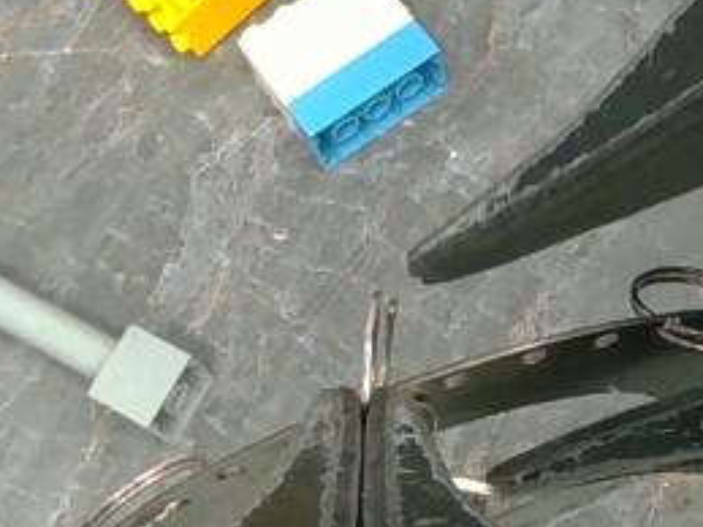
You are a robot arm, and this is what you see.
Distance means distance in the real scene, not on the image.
Q: Give me the direct distance from point (565, 52) to point (264, 425).
A: Just about 20.0 centimetres.
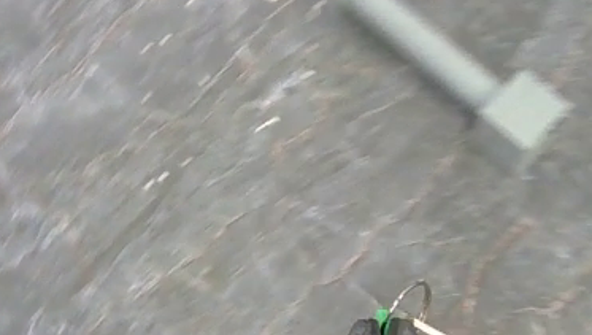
Q: Give me the direct distance from point (137, 73) to point (227, 205).
A: Just about 8.8 centimetres.
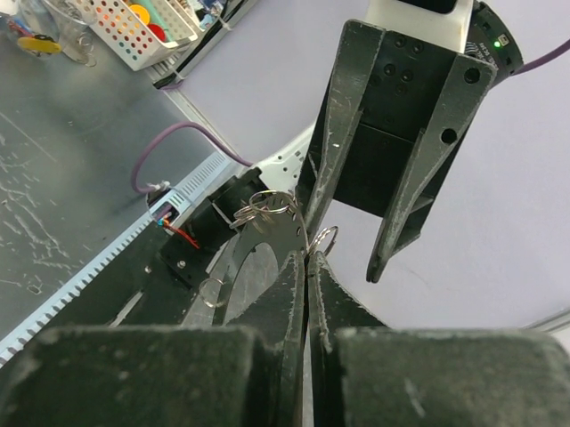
Q: Give me the direct distance from point (56, 76) to point (221, 375).
A: Just about 66.8 centimetres.
